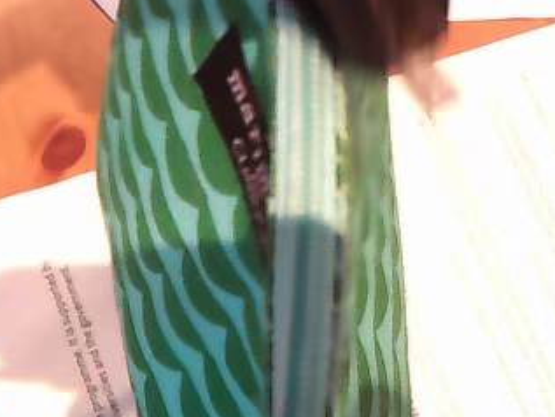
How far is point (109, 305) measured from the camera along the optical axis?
23.9cm

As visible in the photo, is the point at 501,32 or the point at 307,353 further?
the point at 501,32

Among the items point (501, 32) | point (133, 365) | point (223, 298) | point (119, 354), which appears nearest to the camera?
point (223, 298)

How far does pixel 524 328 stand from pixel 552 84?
8.9 centimetres

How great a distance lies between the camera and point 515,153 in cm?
27.5

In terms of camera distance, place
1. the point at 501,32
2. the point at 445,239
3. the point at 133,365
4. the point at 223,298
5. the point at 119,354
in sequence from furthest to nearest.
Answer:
the point at 501,32
the point at 445,239
the point at 119,354
the point at 133,365
the point at 223,298

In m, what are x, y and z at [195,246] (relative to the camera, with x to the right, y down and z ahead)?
(-0.017, 0.008, 0.168)

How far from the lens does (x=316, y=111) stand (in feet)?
0.295

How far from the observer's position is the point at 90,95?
0.260 m

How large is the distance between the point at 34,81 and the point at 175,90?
0.116 m

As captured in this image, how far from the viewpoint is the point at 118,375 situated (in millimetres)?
233

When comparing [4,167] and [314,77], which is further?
[4,167]

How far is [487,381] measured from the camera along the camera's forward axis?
0.815ft

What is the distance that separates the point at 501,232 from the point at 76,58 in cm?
15.1

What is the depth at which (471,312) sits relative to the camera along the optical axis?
0.837 feet

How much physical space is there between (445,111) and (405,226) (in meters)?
0.045

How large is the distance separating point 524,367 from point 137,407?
12.4cm

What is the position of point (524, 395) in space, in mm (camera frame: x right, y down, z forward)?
(79, 59, 249)

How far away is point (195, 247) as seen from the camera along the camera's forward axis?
16.8cm

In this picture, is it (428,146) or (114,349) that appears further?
(428,146)

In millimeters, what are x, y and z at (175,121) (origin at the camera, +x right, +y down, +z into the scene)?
(-21, -17, 163)

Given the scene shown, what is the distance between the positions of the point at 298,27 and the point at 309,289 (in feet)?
0.096

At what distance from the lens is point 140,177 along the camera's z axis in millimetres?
184
